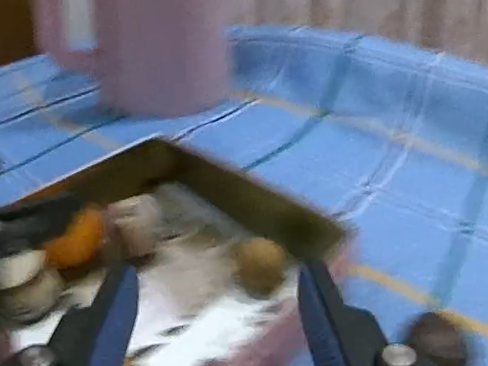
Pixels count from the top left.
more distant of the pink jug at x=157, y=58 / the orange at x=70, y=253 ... pink jug
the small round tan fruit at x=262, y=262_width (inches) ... 1
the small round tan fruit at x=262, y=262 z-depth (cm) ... 21
